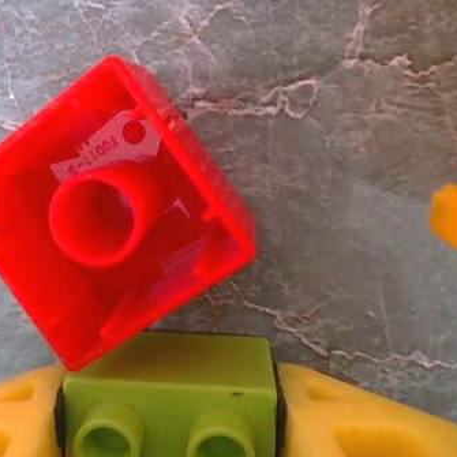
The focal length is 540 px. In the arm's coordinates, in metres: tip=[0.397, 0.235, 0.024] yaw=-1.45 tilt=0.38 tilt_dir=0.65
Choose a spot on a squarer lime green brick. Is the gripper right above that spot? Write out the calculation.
Squarer lime green brick: at (172, 415)
Spot straight below the gripper: (175, 392)
Offset right in the image ~ 0.003 m
Offset up in the image ~ 0.005 m (measured parallel to the ground, though from here the point appears below the landing spot)
Image right, in the arm's axes = (cos(yaw), sin(yaw)) = (cos(-1.45), sin(-1.45)) = (0.121, -0.993)
Image up, in the arm's axes = (-sin(yaw), cos(yaw)) = (0.993, 0.121)
Move = offset right * image right + offset up * image up = 0.003 * (0.121, -0.993) + 0.005 * (0.993, 0.121) = (0.005, -0.002) m
Target = tip + move = (0.397, 0.235) + (0.005, -0.002) = (0.402, 0.233) m
Distance to move = sqrt(0.005**2 + (-0.002)**2) = 0.005 m
Lined up (within 0.02 m)? 0.005 < 0.02, so yes
